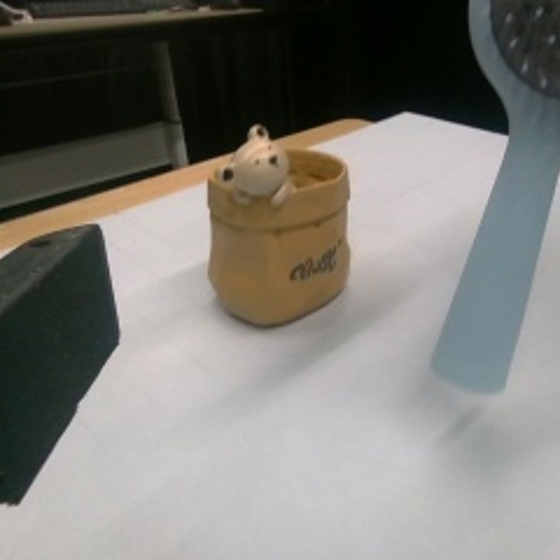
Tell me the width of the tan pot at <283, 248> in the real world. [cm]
~7 cm

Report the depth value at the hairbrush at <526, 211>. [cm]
~19 cm

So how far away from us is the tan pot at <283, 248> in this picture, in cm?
~26 cm

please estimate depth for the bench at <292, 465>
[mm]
~207 mm

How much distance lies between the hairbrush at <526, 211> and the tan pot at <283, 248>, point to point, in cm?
~12 cm

